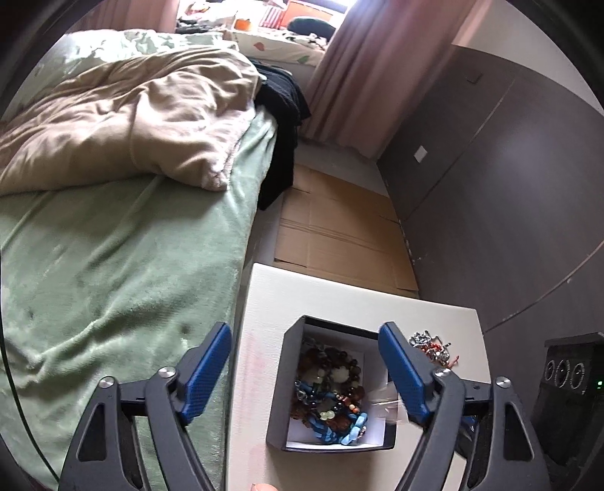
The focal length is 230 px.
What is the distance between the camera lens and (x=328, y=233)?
39.62 inches

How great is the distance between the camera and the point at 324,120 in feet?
4.260

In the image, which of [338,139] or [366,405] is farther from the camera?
[338,139]

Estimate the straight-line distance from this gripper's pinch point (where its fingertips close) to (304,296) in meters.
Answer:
0.142

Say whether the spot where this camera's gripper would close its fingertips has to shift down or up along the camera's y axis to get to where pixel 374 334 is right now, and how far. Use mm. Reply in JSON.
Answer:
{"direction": "down", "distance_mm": 36}

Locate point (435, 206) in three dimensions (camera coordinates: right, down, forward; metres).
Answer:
(0.644, -0.276, 0.980)

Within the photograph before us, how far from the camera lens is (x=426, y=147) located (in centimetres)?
107.2

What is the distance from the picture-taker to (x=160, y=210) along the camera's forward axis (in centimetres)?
26.0

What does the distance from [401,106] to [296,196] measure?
0.959 meters

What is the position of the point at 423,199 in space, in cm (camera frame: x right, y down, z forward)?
(62.9, -33.1, 107.6)

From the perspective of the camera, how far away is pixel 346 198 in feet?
3.956

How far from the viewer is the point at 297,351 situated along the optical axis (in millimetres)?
171

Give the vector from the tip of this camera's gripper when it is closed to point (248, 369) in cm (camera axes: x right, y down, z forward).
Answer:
(-5.3, 6.9, 7.3)

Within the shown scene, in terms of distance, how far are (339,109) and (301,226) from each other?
2.894 feet

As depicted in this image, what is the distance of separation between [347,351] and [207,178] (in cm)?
28.2

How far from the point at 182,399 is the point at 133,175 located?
1.095ft

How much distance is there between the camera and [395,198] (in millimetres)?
1333

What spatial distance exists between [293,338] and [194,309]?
0.347 feet

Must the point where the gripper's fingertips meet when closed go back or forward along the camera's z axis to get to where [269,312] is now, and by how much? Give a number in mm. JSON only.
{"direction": "forward", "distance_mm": 115}

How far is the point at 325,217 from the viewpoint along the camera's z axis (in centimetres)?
106.1

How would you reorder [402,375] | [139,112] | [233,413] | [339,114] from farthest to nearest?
[339,114] → [139,112] → [233,413] → [402,375]

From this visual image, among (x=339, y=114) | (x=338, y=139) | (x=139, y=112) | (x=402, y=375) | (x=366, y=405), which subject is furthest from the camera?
(x=338, y=139)

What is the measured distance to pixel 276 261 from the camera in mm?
836

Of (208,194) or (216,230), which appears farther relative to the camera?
(208,194)

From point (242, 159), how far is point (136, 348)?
349 mm

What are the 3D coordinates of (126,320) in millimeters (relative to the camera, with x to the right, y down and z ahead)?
(-178, 58, 177)
